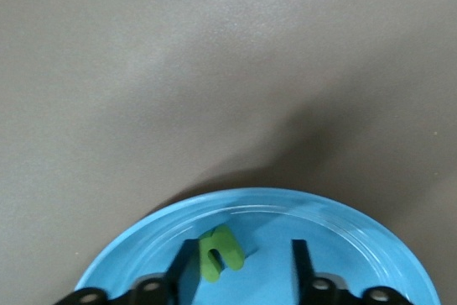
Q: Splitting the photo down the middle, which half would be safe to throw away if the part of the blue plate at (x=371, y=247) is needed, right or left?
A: left
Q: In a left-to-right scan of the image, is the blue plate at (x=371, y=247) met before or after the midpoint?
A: after
